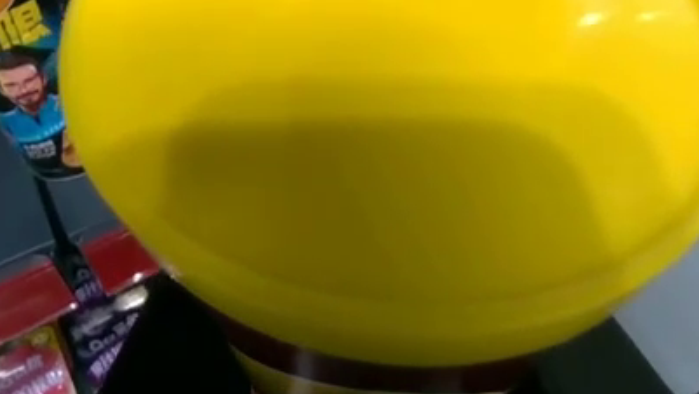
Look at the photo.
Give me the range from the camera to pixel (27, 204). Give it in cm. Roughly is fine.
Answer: 36cm
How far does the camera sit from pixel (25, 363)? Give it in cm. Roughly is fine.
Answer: 66cm
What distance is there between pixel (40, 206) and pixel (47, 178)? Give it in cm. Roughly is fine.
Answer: 2cm
